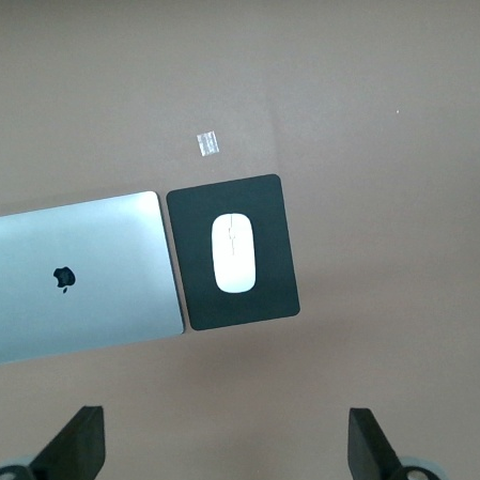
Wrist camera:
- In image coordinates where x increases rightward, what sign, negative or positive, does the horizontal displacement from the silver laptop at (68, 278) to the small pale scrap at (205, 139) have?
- Positive.
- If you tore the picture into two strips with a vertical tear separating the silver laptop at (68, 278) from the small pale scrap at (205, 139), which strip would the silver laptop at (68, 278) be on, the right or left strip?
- Left.
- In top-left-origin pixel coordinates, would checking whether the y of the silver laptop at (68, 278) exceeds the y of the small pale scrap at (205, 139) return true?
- Yes.
